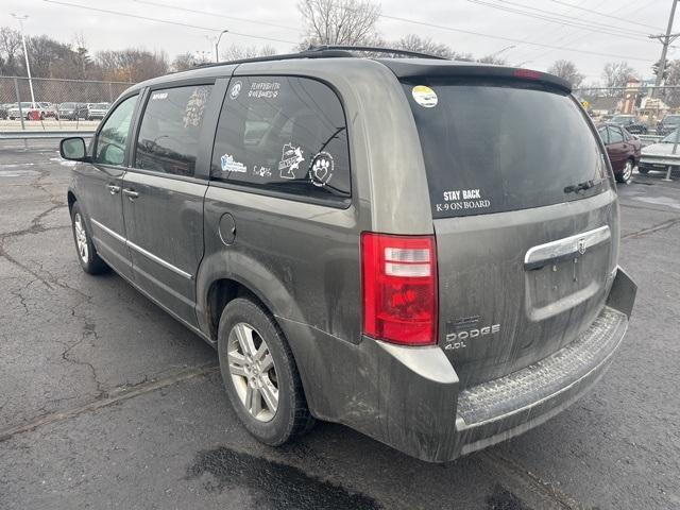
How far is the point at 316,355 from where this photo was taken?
218cm

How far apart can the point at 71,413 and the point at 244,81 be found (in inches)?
82.8

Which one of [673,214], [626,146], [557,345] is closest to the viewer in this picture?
[557,345]

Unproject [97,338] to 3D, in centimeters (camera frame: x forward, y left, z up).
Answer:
(375, 182, -63)

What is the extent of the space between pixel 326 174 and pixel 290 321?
2.22 feet

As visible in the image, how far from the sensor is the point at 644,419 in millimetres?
2938

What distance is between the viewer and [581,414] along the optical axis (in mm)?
2961

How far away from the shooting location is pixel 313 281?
6.92 ft

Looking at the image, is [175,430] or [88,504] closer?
[88,504]

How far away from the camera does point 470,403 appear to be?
6.60 ft

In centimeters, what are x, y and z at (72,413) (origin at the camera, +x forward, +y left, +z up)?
(285, 152, -90)

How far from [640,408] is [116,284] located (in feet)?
14.6

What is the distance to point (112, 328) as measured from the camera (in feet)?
12.8

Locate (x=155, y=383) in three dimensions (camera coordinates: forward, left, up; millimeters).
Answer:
(3195, 1179, -819)

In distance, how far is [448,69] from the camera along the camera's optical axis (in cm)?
210

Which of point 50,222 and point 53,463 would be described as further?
point 50,222

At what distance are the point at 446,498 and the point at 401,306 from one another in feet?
3.44

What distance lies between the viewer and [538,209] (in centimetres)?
217

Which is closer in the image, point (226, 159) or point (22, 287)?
point (226, 159)

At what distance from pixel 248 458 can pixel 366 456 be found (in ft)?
1.98

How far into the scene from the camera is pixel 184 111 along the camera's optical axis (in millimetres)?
3111

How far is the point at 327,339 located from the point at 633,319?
347 cm

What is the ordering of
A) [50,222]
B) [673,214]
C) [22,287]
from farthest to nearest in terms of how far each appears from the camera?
[673,214] → [50,222] → [22,287]
